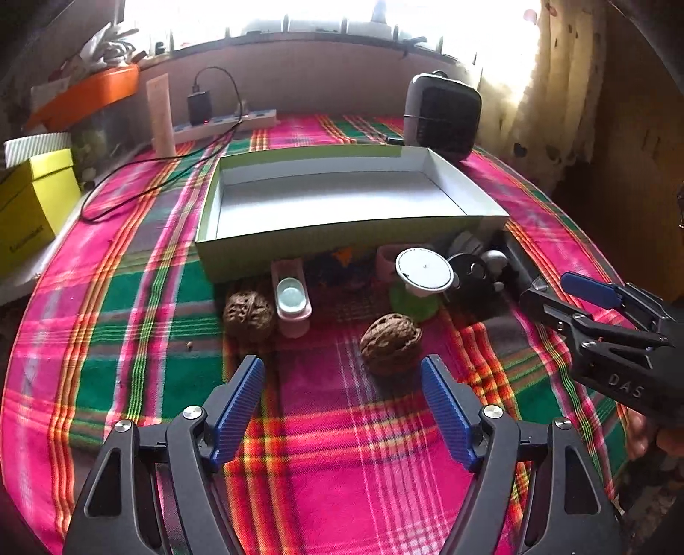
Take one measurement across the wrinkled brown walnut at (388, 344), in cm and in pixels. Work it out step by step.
Physical span ≈ 2.9 cm
Edge pixels: (360, 342), (419, 347)
Span in the image = √((419 - 360)² + (347 - 342)²) = 59 px
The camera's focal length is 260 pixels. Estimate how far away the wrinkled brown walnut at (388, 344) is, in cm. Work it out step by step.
Distance from the camera = focal length × physical span / span in the image = 260 × 2.9 / 59 = 12.8 cm
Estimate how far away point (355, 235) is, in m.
0.162
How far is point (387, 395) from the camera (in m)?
0.123
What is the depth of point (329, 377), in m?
0.129
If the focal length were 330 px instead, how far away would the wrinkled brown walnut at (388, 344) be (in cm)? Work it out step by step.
Distance from the camera = focal length × physical span / span in the image = 330 × 2.9 / 59 = 16.2 cm
